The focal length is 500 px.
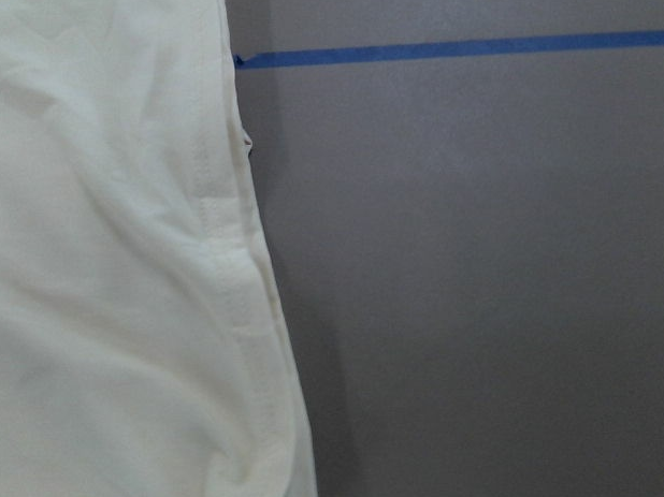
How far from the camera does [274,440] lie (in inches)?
9.49

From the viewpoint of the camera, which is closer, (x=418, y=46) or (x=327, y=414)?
(x=327, y=414)

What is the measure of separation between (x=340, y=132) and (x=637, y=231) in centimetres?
16.6

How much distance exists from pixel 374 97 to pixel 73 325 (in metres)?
0.201

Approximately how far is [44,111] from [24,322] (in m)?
0.116

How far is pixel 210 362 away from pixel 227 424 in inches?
1.24

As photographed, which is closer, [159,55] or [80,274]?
[80,274]

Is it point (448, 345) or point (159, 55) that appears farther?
point (159, 55)

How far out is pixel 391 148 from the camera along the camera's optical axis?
27.4 centimetres

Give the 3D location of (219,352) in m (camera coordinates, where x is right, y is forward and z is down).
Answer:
(-0.057, 0.252, 0.053)

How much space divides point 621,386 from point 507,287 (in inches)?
2.82

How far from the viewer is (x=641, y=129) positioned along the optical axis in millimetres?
270

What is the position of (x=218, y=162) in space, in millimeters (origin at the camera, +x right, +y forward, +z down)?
(-61, 267, -46)

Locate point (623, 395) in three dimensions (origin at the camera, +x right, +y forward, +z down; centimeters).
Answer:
(14.2, 24.0, 7.2)

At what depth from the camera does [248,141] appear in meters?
0.280

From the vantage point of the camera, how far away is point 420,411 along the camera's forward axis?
24.3cm

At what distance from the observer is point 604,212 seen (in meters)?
0.261

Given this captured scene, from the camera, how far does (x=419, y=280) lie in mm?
258

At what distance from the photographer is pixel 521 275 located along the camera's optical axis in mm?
256

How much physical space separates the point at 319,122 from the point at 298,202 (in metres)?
0.048

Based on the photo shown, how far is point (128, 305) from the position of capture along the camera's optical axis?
0.257 meters
